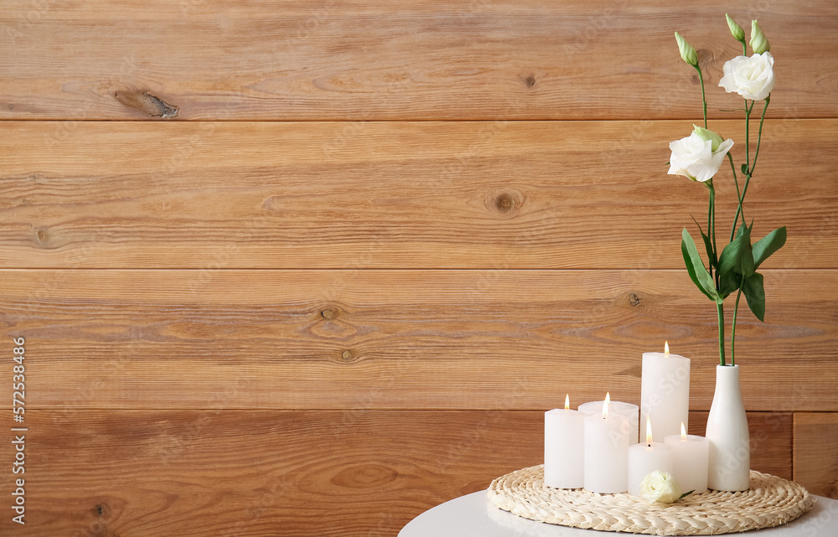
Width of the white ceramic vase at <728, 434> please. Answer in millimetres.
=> Just about 54 mm.
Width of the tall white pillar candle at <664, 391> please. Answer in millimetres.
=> Just about 66 mm.
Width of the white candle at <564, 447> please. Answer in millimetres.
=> Just about 54 mm.
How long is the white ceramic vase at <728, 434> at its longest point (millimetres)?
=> Best guess, 168 mm.
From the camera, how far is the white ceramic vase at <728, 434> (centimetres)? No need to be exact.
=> Approximately 131 cm.
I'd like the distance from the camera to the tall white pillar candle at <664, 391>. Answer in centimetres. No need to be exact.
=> Approximately 134 cm.
